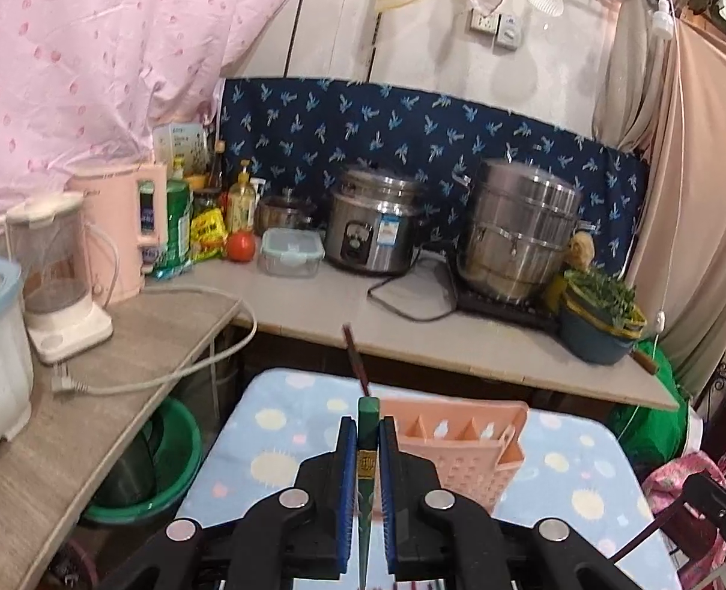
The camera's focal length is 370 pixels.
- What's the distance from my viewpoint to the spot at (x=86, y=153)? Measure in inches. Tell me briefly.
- From the viewpoint of this photo, the spot at (x=86, y=153) is 23.0 inches away.
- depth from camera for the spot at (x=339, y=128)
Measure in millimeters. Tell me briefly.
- The depth of the spot at (x=339, y=128) is 1083 millimeters.
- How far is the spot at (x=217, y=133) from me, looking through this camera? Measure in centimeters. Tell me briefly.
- In camera coordinates, the spot at (x=217, y=133) has a depth of 112.7 centimeters.
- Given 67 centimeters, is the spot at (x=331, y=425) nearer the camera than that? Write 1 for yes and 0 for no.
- 1
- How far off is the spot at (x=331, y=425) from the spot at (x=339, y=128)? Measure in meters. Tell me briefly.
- Going straight from the spot at (x=339, y=128) to the spot at (x=331, y=425) covers 0.915 meters.
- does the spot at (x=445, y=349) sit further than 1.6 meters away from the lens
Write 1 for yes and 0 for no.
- 0
